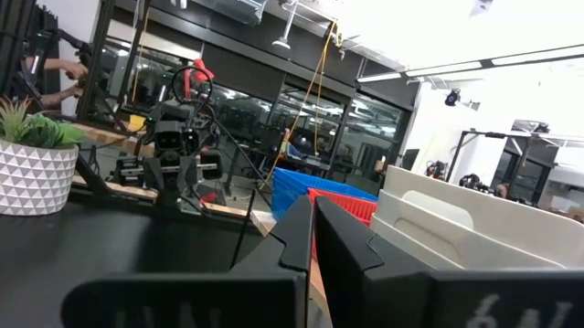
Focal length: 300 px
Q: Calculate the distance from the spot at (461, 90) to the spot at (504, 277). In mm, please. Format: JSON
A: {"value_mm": 5040}
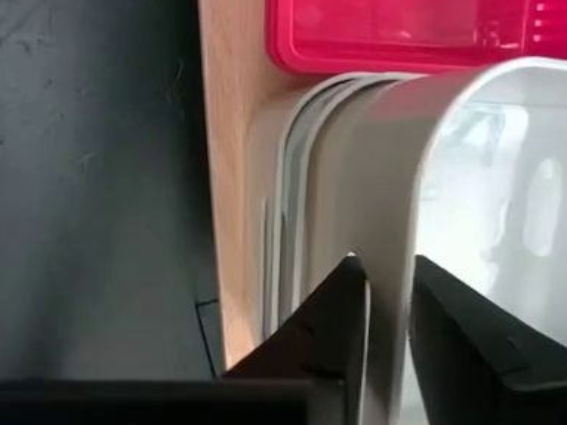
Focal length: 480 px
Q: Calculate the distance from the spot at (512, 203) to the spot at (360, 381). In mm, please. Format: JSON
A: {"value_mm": 145}
